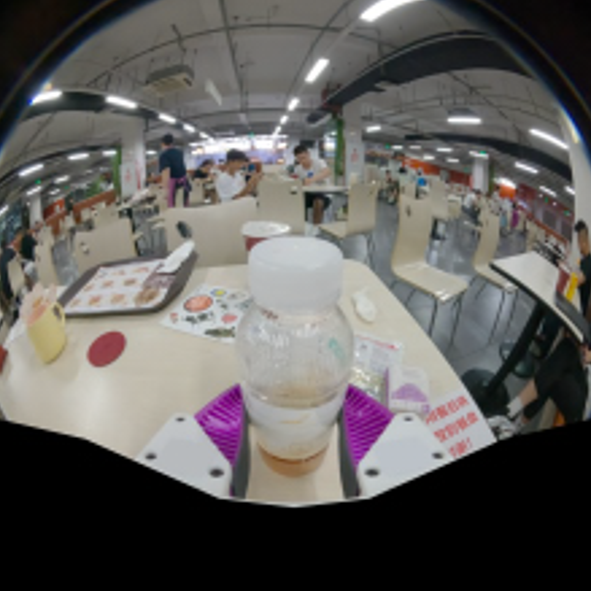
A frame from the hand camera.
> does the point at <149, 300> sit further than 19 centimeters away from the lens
yep
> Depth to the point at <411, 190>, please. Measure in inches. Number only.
166.1
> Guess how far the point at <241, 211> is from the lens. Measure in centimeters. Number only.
79.7
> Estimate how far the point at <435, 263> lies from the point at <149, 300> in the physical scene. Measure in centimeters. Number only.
314.9
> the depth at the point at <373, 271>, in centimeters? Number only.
243.2
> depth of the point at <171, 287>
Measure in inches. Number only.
16.9
